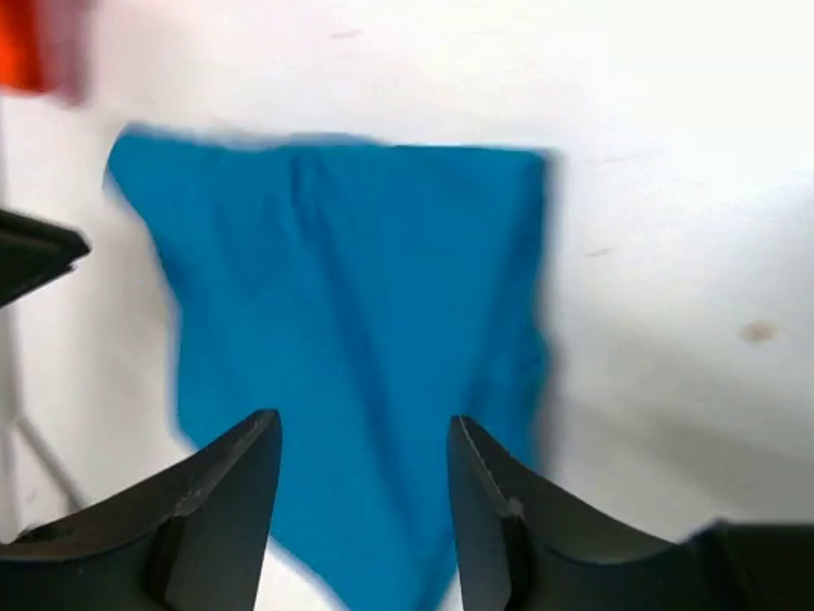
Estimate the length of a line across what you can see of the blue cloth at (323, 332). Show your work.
Real span ≈ 22.1 cm
Edges: (310, 568), (334, 140)
Span in the image = √((334 - 310)² + (568 - 140)²) = 429 px
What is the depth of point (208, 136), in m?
0.349
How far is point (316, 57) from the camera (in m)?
0.276
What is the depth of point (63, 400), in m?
0.638
